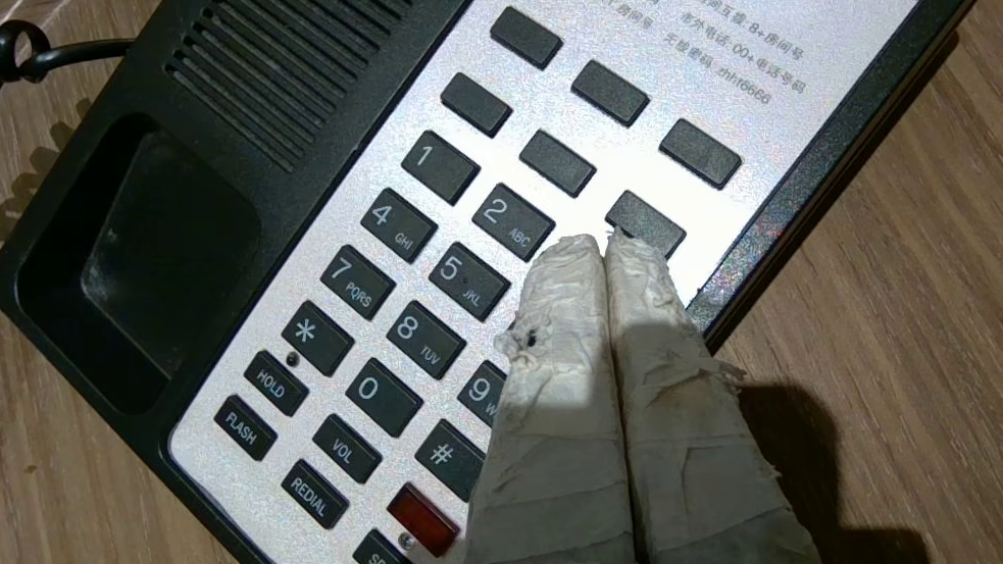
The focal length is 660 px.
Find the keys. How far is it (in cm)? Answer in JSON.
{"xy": [460, 285], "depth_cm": 13.8}
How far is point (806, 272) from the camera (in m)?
0.17
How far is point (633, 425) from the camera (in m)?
0.08
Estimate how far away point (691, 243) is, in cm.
12.8
